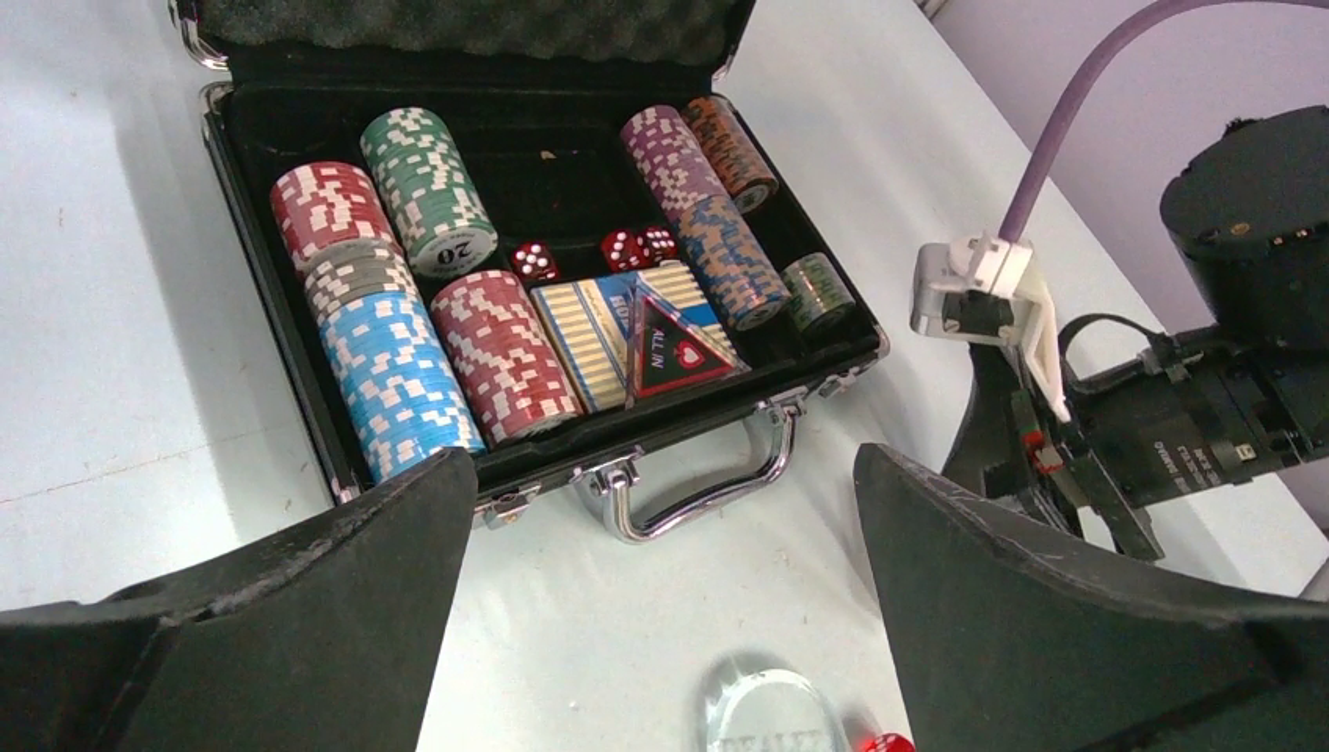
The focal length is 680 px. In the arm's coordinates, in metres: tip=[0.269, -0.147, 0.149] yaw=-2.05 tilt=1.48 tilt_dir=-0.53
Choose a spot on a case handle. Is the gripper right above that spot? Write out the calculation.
Case handle: pixel (607, 478)
Spot straight below the gripper: (505, 612)
Error right in the picture ≈ 0.028 m
Error up in the picture ≈ 0.048 m
Picture right, in the arm's axes = (cos(yaw), sin(yaw)) = (cos(-2.05), sin(-2.05)) = (-0.461, -0.887)
Picture up, in the arm's axes = (-sin(yaw), cos(yaw)) = (0.887, -0.461)
Move = error right × picture right + error up × picture up = 0.028 × (-0.461, -0.887) + 0.048 × (0.887, -0.461) = (0.030, -0.047) m
Goal = tip + move = (0.269, -0.147) + (0.030, -0.047) = (0.299, -0.194) m
Length of the move = √(0.030² + (-0.047)²) = 0.056 m
Lined up (within 0.02 m)? 0.056 ≥ 0.02, so no
